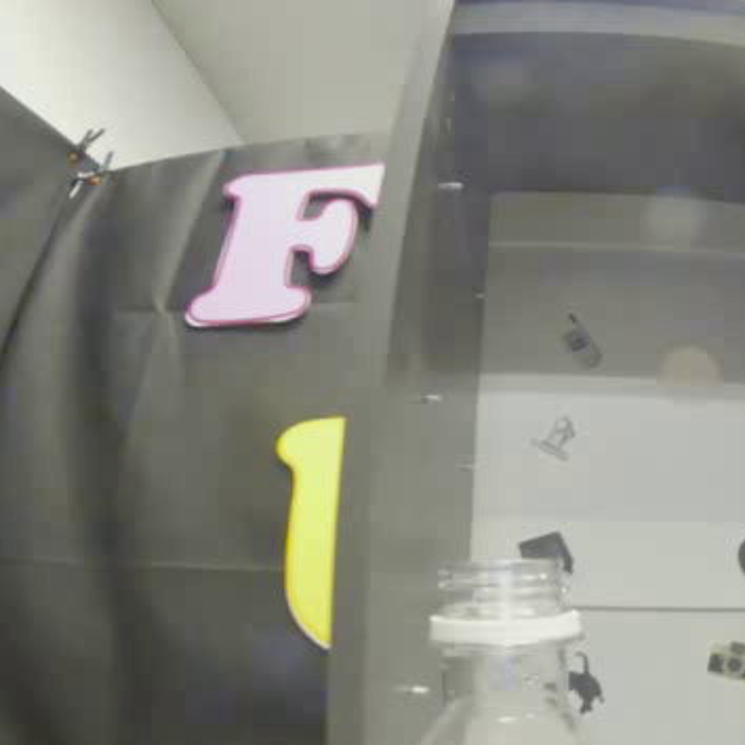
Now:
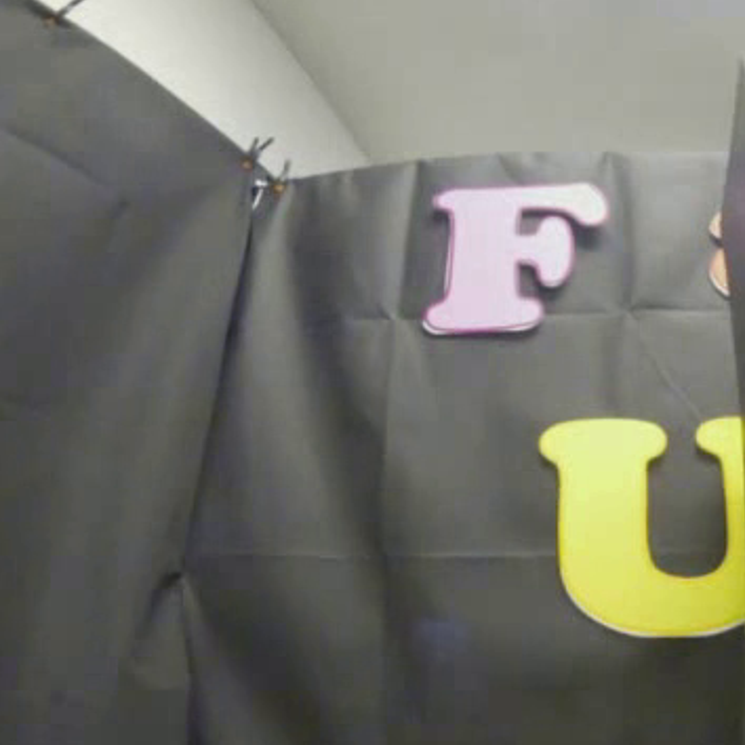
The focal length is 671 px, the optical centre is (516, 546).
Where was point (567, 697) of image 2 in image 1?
[285, 730]
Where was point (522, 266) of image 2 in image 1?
[297, 252]
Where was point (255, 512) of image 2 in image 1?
[7, 513]
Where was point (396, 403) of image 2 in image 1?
[145, 400]
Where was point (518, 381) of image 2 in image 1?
[273, 377]
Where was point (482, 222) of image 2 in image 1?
[266, 207]
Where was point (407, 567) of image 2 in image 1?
[135, 576]
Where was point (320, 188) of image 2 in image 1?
[130, 178]
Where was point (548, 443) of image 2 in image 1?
[285, 443]
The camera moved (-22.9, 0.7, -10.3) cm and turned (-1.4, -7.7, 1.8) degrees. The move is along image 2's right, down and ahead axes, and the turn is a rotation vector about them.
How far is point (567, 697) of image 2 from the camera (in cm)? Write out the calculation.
Same point in image 1: (285, 730)
Lens distortion: too large to triangulate
Depth ≈ 86.8 cm
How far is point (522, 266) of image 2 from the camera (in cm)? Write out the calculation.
Same point in image 1: (297, 252)
Lens distortion: too large to triangulate
Depth ≈ 101.1 cm
